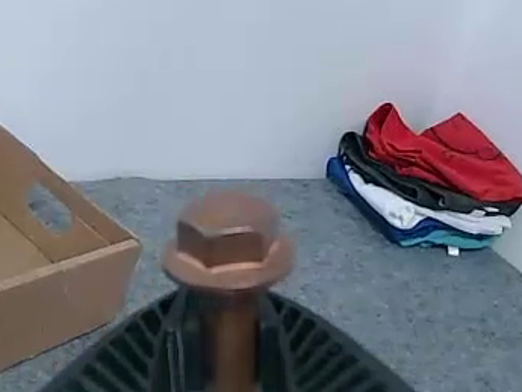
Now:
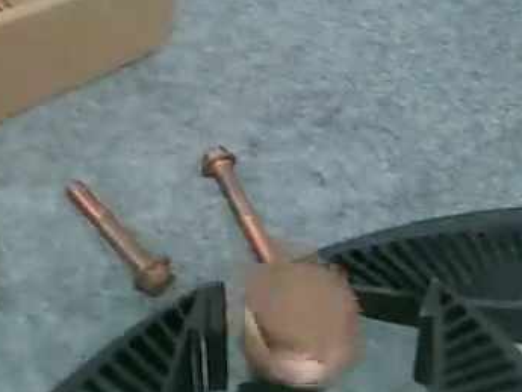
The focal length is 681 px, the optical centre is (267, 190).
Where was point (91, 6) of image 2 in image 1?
[52, 285]
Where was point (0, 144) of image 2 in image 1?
out of view
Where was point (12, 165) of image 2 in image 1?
out of view
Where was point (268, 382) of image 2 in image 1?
out of view
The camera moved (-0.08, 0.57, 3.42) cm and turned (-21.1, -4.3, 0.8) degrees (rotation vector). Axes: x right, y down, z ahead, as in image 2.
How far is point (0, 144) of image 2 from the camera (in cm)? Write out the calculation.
In image 1: out of view, so can't triangulate
Depth by eye ≈ 35.7 cm
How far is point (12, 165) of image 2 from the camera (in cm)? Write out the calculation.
In image 1: out of view, so can't triangulate
Depth by eye ≈ 35.1 cm
